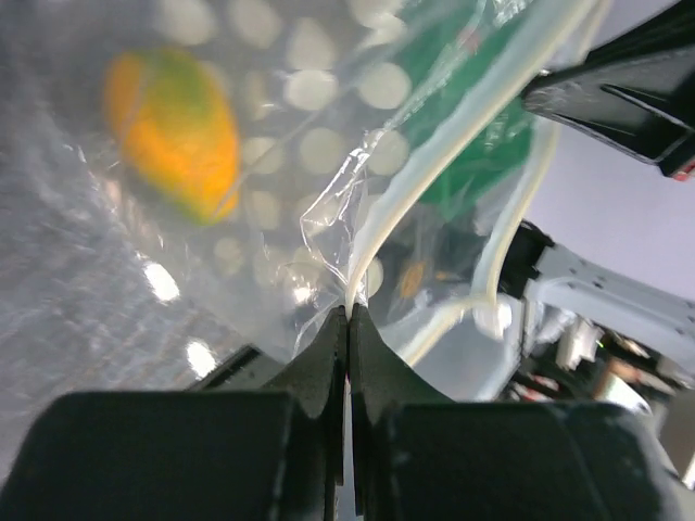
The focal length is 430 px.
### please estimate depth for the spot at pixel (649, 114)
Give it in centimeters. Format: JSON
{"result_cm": 21.5}

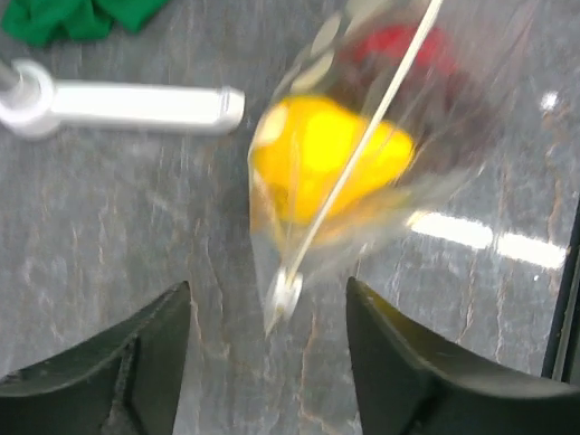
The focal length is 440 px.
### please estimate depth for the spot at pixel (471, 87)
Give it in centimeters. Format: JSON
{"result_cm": 38.9}

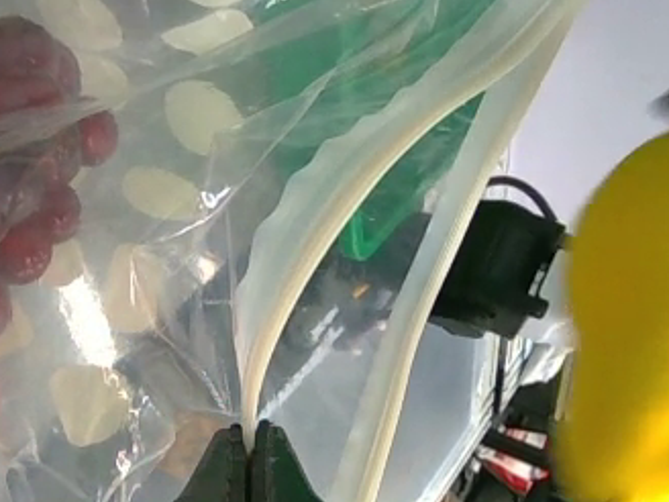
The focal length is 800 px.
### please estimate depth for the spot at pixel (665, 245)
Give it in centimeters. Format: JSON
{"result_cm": 16.2}

